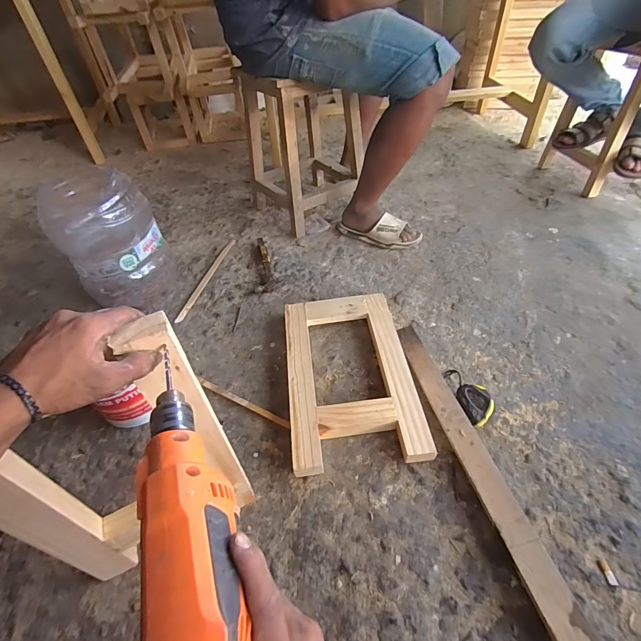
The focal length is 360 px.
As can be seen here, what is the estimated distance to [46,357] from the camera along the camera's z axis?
11.81 inches

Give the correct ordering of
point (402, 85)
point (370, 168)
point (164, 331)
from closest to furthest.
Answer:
point (164, 331) → point (402, 85) → point (370, 168)

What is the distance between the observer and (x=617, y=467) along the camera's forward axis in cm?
64.9

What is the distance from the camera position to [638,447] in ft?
2.19

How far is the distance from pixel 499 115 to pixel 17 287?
2.33 meters

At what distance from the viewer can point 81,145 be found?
197.3cm

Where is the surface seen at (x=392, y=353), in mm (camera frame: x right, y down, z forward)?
(161, 75, 813)

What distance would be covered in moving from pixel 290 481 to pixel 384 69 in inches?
37.13

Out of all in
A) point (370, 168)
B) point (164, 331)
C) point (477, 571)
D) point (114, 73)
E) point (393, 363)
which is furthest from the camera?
point (114, 73)

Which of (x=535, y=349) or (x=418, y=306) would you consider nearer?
(x=535, y=349)

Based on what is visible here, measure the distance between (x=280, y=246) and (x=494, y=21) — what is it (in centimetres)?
165.1

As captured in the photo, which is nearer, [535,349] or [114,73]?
[535,349]

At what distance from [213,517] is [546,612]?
0.54m

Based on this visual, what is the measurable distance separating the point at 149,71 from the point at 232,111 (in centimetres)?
48.3

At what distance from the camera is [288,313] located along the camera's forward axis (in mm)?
929

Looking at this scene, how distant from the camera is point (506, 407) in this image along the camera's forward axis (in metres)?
0.75

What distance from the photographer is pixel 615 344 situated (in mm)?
820

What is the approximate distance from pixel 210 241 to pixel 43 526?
999 mm

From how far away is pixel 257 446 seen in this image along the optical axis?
72.8 centimetres

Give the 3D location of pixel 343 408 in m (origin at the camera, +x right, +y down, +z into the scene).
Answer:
(0.047, 0.177, 0.732)

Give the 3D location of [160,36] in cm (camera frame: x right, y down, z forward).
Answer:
(-72.5, -128.6, 163.7)

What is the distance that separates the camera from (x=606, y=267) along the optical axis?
1.02 meters

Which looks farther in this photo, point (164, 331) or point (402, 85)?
point (402, 85)
